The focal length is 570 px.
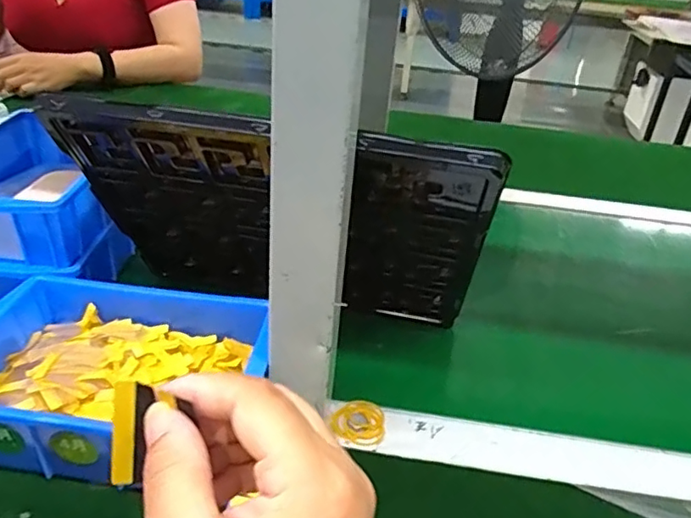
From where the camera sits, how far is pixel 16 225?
1.429 ft

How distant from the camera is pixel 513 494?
38.2cm

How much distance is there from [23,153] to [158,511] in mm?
514

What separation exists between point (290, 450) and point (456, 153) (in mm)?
208

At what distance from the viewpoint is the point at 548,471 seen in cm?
39.9

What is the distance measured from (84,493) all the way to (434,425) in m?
0.240

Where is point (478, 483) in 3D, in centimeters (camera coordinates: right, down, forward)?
(9.0, 15.2, 38.7)

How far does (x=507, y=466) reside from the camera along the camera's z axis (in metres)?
0.399

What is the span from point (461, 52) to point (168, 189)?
0.917 m

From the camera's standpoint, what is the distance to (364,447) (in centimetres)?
40.4

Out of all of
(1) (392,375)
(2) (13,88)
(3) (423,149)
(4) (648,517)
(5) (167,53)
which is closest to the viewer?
(3) (423,149)

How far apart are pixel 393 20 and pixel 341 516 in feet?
2.046

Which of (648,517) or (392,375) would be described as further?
(392,375)

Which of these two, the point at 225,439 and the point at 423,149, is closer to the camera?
the point at 225,439

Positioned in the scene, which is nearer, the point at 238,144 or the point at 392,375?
the point at 238,144

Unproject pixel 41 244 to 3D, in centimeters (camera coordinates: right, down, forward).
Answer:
(-24.1, -1.2, 45.7)

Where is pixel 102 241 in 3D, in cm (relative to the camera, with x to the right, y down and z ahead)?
(-21.8, -1.6, 51.6)

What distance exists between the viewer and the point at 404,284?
1.595 ft

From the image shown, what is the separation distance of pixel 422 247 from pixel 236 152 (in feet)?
0.499

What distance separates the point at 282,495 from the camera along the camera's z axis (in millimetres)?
165

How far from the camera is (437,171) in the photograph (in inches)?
13.31

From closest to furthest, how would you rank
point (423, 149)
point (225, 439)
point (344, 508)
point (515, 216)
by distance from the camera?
point (344, 508) → point (225, 439) → point (423, 149) → point (515, 216)

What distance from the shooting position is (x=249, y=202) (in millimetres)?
422
